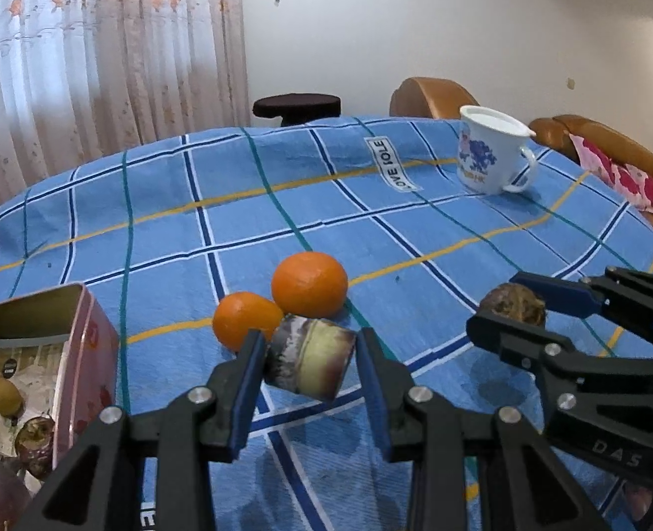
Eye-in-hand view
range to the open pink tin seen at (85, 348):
0.12 m.
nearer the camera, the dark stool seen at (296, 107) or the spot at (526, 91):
The dark stool seen at (296, 107).
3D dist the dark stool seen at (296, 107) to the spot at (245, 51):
0.83 m.
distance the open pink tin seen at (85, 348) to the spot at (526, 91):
3.27 m.
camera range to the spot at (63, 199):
0.25 m.
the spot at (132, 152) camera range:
0.29 m.
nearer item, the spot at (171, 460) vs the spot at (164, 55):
The spot at (171, 460).
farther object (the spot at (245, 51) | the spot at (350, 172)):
The spot at (245, 51).
